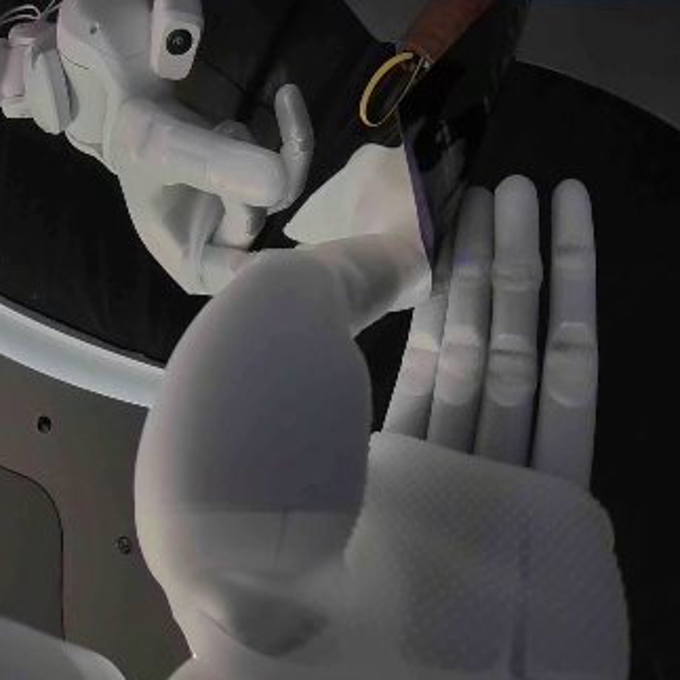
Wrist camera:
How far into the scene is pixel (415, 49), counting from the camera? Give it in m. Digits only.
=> 0.213
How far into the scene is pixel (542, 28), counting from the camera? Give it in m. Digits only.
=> 0.166
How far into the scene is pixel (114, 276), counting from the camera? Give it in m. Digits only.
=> 1.027
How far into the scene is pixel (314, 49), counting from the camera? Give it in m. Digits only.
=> 0.817
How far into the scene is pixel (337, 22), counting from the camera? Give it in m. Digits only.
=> 0.766
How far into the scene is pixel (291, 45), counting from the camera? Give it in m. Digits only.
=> 0.790
